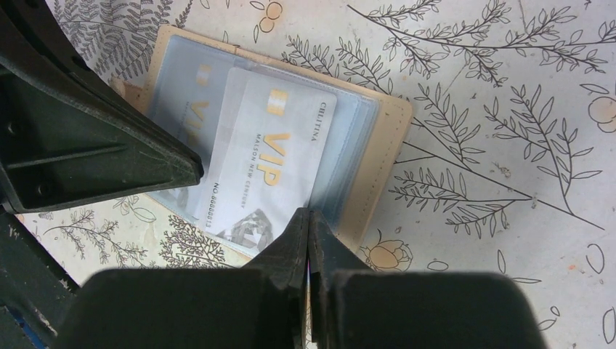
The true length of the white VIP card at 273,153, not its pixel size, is 8.6 cm.
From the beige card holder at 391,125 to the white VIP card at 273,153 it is 5.7 cm.
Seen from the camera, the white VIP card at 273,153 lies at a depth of 15.4 cm.
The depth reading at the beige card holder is 13.9 cm.
